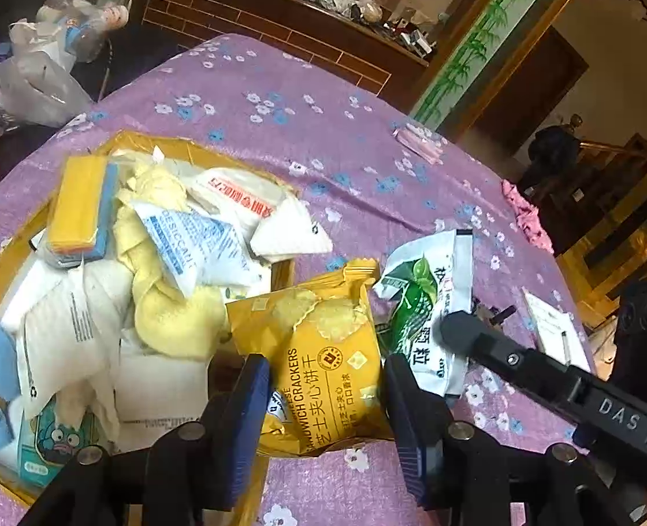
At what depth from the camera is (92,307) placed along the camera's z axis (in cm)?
17.4

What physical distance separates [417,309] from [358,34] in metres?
1.21

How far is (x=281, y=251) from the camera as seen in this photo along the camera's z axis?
23.5cm

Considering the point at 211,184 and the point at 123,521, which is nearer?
the point at 123,521

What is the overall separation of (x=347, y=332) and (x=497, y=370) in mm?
83

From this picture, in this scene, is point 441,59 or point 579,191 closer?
point 441,59

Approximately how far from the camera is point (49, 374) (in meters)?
0.14

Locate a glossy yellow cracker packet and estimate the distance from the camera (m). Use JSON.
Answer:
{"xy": [317, 355], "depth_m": 0.116}

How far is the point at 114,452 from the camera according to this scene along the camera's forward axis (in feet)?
0.47

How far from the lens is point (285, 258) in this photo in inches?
9.70

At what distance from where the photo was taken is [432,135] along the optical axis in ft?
2.48

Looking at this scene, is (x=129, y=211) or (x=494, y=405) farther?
(x=494, y=405)

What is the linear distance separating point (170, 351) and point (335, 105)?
564 millimetres

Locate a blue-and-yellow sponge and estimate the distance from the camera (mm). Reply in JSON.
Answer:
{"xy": [80, 207], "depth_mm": 191}

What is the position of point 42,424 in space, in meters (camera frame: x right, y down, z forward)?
(-0.153, 0.086, 0.133)

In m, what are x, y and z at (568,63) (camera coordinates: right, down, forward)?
(3.013, -2.505, 3.128)

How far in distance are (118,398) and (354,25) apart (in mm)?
1250

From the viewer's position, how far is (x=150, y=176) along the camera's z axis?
227mm

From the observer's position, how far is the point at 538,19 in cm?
93.8
